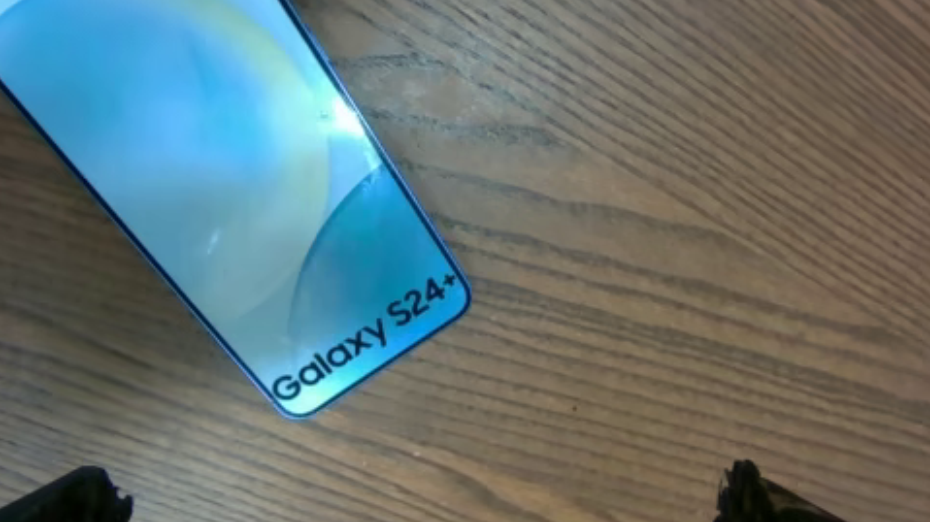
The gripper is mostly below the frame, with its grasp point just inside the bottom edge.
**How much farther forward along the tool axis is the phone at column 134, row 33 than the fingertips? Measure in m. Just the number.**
0.105

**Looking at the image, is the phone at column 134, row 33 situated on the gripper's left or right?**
left

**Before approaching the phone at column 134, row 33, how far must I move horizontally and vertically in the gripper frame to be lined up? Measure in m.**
left 0.076, up 0.058

